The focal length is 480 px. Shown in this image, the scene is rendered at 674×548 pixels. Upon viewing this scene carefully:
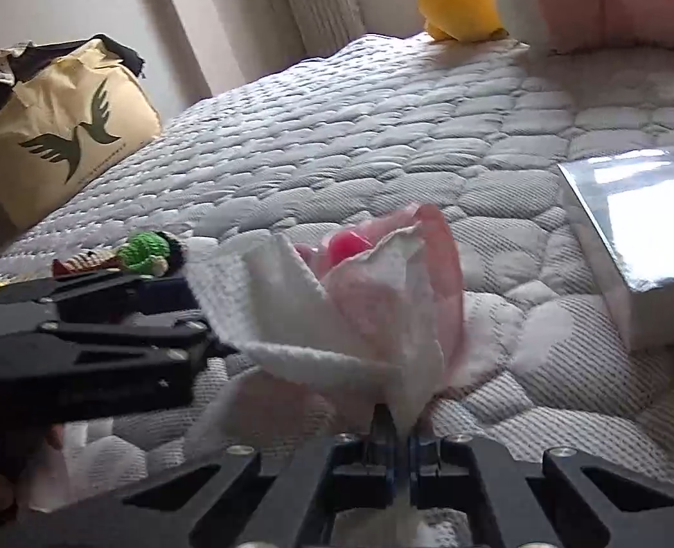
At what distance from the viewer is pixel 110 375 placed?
0.120 m

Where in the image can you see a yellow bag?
(63, 128)

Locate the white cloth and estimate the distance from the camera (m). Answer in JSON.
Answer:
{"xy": [333, 321], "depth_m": 0.142}

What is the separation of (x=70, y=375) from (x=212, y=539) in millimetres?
77

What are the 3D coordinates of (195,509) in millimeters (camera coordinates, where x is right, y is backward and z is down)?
(-22, -64, 35)

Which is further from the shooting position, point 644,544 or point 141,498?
point 141,498

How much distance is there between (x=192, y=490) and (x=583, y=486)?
6.7 centimetres

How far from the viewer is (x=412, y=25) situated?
2.040 m

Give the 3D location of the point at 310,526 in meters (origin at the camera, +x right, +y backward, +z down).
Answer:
(-0.005, -0.066, 0.038)

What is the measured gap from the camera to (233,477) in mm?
76

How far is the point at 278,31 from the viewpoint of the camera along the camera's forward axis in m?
2.206

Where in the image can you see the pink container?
(442, 257)

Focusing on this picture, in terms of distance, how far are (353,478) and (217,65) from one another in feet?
6.792

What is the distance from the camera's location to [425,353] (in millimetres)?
134

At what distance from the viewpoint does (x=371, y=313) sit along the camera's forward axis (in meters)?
0.140

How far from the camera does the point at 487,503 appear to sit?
0.215 ft

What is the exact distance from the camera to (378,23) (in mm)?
2106
